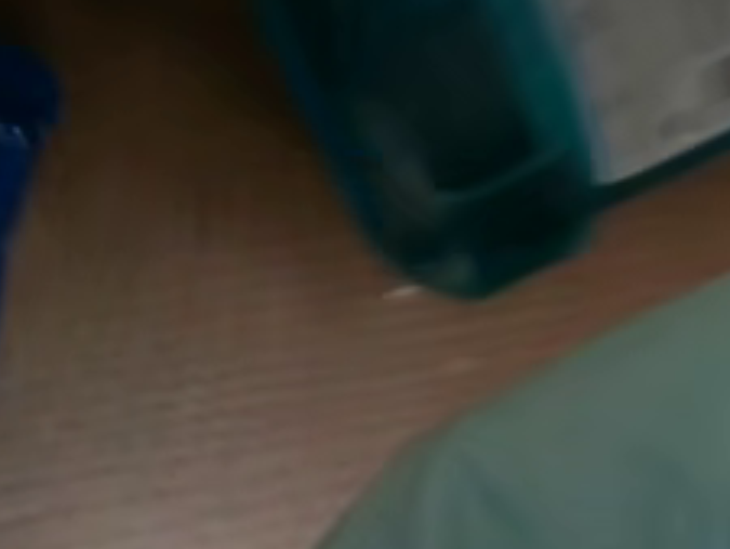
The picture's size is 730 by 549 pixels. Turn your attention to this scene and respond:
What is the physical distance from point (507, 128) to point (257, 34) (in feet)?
0.173

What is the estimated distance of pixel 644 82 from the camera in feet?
0.567

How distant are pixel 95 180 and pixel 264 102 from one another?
0.032 metres

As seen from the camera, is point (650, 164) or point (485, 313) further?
point (485, 313)

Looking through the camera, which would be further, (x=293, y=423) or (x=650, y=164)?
(x=293, y=423)

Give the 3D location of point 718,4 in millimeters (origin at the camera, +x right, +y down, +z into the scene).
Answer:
(60, -46, 173)

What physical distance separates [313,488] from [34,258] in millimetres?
64

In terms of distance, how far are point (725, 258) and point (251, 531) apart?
0.111 m

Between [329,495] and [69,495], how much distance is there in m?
0.045

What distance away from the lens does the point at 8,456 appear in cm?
19.7

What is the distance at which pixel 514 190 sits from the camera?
0.173 metres

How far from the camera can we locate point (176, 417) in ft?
0.660

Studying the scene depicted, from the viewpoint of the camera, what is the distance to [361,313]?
0.205 meters

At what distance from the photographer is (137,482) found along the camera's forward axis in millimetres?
201

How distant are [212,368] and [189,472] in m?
0.020

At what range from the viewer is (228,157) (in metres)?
0.199

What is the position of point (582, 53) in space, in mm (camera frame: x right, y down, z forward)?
(36, -36, 170)

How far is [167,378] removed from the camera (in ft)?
0.657

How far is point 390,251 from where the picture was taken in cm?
18.7

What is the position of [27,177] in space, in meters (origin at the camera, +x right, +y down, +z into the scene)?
(-0.055, -0.016, 0.193)
